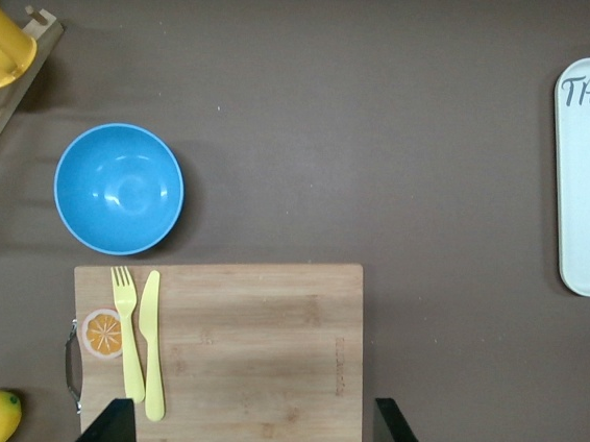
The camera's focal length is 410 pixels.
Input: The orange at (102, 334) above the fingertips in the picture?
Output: Yes.
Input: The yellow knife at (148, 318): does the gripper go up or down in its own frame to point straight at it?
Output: It's down.
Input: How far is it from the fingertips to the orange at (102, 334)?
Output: Estimated at 358 millimeters.
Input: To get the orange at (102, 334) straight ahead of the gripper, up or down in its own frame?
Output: The gripper should go down.
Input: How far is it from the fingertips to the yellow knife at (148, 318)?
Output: Estimated at 329 millimeters.
